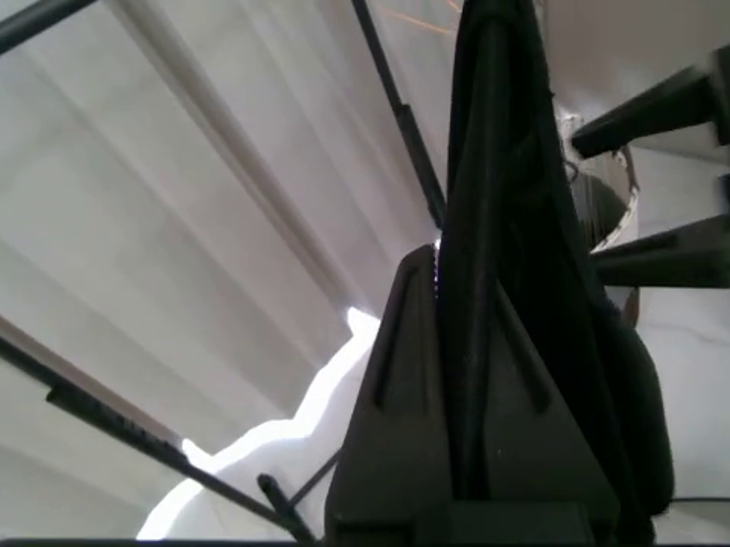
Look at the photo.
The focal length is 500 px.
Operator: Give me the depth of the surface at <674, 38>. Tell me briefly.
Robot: Roughly 1.37 m.
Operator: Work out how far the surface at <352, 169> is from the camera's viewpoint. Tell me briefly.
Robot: The depth is 1.37 m.
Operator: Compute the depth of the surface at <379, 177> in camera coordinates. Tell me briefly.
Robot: I'd say 1.44 m.
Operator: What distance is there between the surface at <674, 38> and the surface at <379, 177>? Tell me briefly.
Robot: Somewhere around 0.95 m.
